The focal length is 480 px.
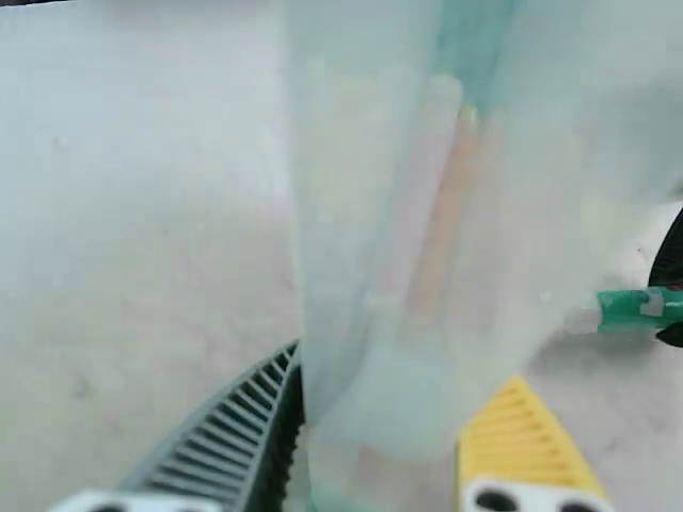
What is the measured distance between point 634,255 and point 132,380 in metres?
0.247

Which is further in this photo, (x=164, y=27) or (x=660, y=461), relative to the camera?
(x=164, y=27)

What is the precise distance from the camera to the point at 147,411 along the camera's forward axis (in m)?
0.196

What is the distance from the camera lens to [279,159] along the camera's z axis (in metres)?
0.276

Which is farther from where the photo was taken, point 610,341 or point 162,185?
point 162,185

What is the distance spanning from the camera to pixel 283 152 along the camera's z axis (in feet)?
0.906

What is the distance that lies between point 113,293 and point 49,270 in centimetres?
3.5

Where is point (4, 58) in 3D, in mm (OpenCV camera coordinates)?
(-223, -133, 318)

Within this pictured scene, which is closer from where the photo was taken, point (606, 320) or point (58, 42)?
point (606, 320)

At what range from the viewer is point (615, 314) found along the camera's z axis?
0.212m

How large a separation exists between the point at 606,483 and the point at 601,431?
0.021 m

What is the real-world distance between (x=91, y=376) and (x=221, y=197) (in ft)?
0.356

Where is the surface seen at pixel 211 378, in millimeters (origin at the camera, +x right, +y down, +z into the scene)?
(-54, 51, 205)

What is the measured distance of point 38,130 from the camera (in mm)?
282

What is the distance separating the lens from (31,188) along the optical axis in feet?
0.847

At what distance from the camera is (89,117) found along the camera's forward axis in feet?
0.953

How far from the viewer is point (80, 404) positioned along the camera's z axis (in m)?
0.195

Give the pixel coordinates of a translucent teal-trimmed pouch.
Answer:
[426, 213]
